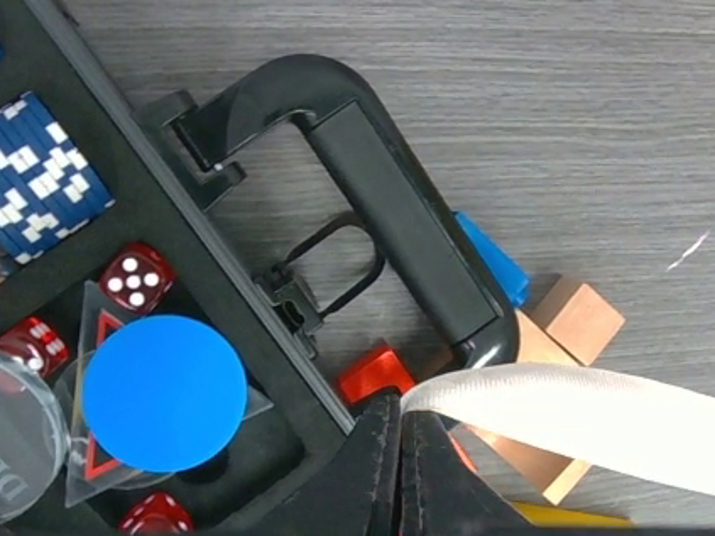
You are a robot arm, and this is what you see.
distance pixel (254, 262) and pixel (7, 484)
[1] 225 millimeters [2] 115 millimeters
2
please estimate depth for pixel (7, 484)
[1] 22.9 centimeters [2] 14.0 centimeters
1
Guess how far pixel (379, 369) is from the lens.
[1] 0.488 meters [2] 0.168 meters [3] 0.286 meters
3
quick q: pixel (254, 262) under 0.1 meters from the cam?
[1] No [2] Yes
1
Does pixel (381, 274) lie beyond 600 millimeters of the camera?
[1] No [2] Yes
1
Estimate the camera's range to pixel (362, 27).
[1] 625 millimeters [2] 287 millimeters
2
